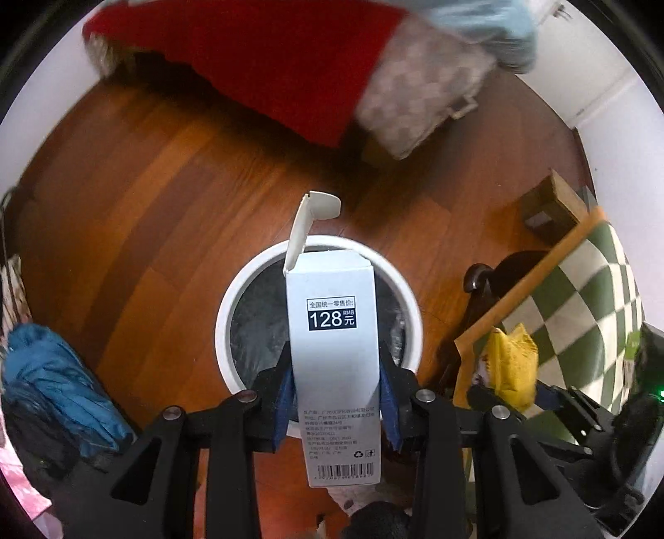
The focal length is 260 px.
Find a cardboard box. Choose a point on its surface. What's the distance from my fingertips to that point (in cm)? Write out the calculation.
Where the fingertips would meet: pixel (334, 347), depth ≈ 13.1 cm
Cardboard box: pixel (330, 289), depth ≈ 9.5 cm
Ahead = object depth − fingertip depth = 9.5 − 13.1 = -3.6 cm
Right of the fingertips ≈ -0.1 cm
Down from the fingertips ≈ -3.2 cm
Straight-line distance = √(ahead² + right² + down²) = √((-3.6)² + (-0.1)² + (-3.2)²) = 4.8 cm
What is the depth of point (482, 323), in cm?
45.3
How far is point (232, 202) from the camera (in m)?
0.57
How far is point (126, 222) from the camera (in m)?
0.51
